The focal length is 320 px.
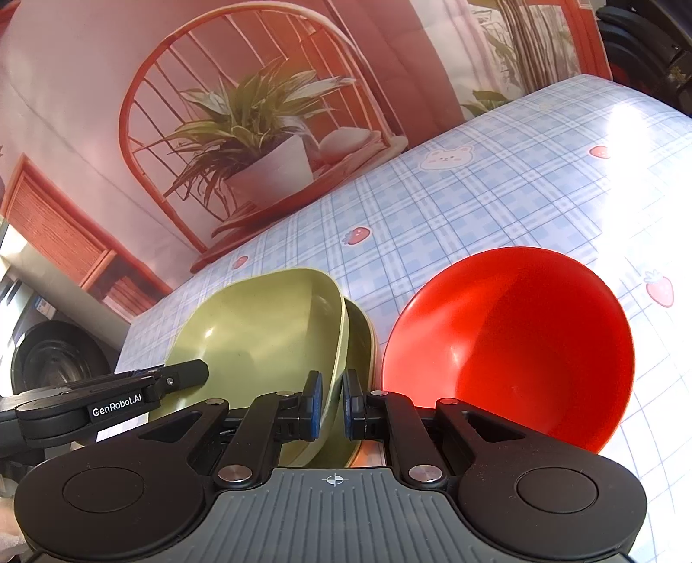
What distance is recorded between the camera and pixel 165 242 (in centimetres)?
55.9

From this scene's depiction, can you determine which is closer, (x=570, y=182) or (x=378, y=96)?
(x=570, y=182)

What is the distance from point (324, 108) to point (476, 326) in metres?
0.41

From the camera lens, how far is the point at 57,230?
0.47 metres

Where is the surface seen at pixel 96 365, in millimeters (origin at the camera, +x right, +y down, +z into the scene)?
(-997, 269, 1097)

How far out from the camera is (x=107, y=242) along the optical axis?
52.3cm

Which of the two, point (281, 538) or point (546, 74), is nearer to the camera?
point (281, 538)

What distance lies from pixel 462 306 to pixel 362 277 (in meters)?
0.12

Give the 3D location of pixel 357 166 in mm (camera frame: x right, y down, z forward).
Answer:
(44, -226, 505)

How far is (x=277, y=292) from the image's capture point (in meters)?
0.21

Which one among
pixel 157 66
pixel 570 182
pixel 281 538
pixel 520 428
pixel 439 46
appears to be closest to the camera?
pixel 281 538

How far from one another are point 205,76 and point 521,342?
0.49 m

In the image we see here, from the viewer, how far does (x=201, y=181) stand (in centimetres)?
48.2

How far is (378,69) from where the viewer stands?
393mm

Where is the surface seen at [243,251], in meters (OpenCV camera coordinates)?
(-0.124, -0.072, 0.446)

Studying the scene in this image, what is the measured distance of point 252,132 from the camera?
436 mm

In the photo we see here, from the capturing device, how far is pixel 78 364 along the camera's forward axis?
1.06 metres

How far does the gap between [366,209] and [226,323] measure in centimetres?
20.0

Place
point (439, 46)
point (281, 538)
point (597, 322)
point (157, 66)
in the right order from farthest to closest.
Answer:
point (439, 46)
point (157, 66)
point (597, 322)
point (281, 538)

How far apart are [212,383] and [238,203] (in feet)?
1.32

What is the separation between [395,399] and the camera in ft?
0.32

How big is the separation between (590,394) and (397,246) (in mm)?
205
